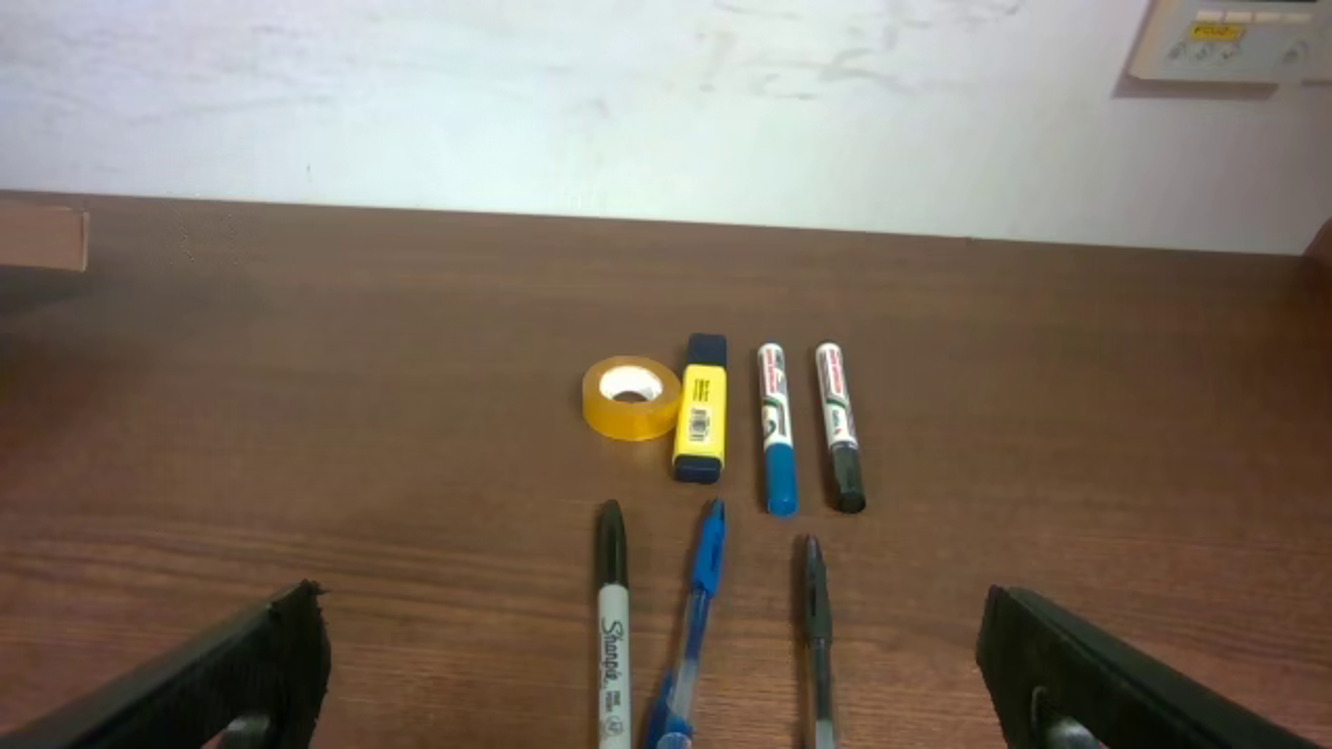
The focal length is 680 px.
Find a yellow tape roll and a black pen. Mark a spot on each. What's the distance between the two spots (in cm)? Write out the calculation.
Yellow tape roll: at (631, 423), depth ≈ 36.7 cm
Black pen: at (816, 569), depth ≈ 29.5 cm
Gap across the image ≈ 10.2 cm
Depth gap = 36.7 − 29.5 = 7.2 cm
Distance = √(gap across the image² + depth gap²) = √(10.2² + 7.2²) = 12.5 cm
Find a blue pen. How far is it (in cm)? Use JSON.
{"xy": [779, 454], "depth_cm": 34.5}
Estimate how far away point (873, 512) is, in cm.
33.3
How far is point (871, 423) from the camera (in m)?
0.391
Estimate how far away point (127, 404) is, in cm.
38.3
